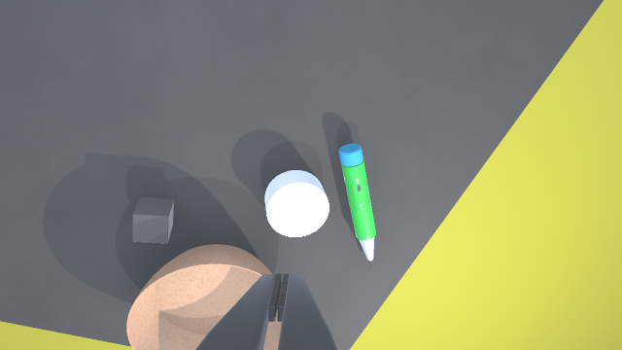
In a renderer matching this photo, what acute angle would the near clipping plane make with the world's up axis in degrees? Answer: 62°
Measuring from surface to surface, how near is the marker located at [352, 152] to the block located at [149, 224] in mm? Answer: 140 mm
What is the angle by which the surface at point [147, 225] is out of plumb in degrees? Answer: 90°
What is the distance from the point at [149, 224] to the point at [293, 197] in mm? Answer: 111 mm
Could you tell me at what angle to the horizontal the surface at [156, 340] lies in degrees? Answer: 72°
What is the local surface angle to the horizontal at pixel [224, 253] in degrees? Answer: 72°
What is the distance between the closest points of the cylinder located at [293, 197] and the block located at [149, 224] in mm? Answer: 74 mm
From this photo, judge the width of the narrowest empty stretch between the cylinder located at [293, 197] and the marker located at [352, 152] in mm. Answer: 19 mm
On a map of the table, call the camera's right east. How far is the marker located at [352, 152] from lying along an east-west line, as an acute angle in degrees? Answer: 77°
